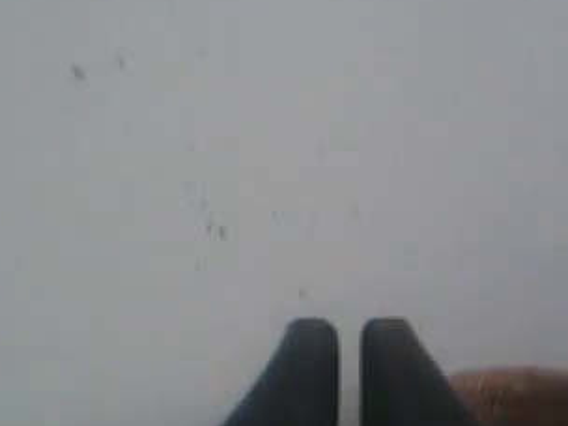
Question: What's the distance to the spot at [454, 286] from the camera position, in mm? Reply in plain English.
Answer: The distance from the camera to the spot at [454, 286] is 640 millimeters.

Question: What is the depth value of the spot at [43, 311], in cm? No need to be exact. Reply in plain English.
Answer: The spot at [43, 311] appears at a camera distance of 61 centimeters.

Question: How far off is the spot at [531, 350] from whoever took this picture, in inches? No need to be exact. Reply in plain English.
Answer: The distance between the lens and the spot at [531, 350] is 26 inches.

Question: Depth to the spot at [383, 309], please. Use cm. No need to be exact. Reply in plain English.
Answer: Looking through the camera, the spot at [383, 309] is about 65 centimeters away.

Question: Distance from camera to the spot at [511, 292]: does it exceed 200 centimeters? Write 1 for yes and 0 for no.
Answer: 0

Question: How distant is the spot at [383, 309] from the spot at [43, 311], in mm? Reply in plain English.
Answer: Measured in 3D, the distance from the spot at [43, 311] to the spot at [383, 309] is 227 millimeters.

